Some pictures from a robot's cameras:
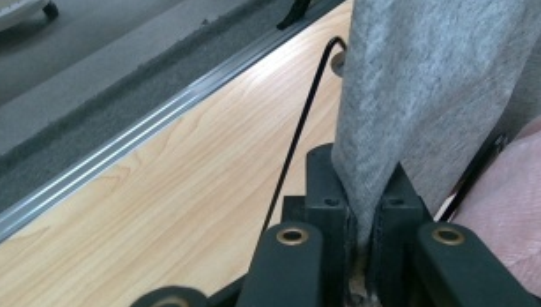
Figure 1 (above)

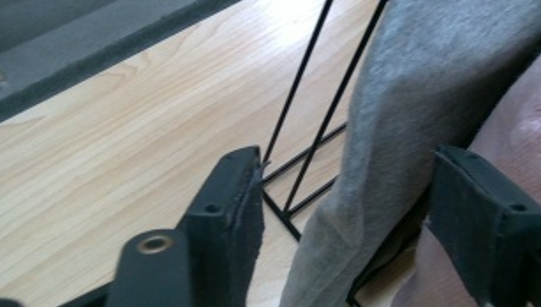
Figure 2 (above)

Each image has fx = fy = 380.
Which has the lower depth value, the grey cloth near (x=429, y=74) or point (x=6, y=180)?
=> the grey cloth near (x=429, y=74)
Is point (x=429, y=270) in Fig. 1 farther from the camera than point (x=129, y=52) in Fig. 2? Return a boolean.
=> false
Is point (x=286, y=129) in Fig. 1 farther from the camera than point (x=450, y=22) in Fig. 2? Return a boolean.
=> true
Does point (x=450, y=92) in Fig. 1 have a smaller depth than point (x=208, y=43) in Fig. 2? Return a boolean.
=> true
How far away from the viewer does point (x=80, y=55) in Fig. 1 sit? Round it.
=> approximately 1.43 metres
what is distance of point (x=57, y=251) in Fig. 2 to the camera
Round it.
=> approximately 0.26 metres
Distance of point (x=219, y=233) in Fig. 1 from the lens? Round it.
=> approximately 0.33 metres
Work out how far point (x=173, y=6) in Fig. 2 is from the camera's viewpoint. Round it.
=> approximately 1.35 metres
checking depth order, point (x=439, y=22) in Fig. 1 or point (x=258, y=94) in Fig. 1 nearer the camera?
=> point (x=439, y=22) in Fig. 1
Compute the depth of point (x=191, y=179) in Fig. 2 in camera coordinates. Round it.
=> approximately 0.28 metres
